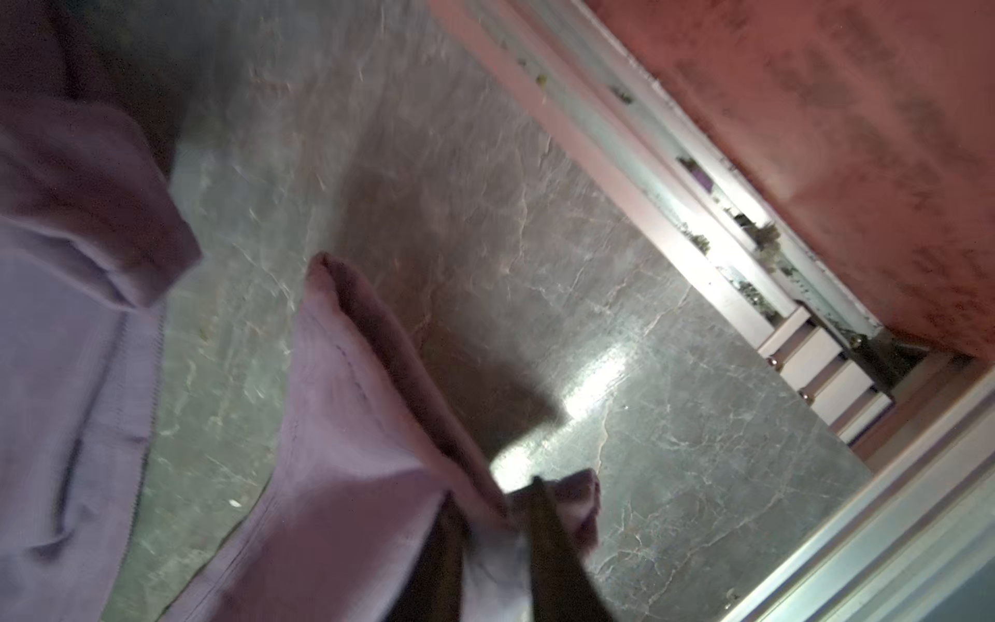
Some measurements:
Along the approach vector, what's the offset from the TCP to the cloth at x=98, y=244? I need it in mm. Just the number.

53

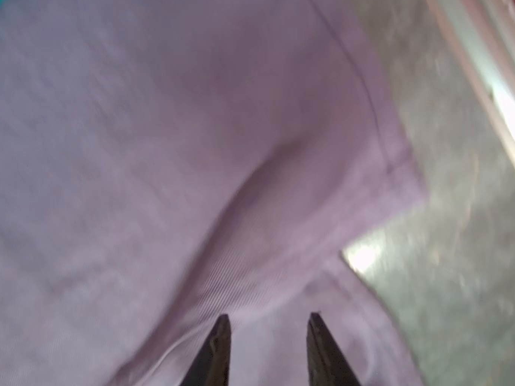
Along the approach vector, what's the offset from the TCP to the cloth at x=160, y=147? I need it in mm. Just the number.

80

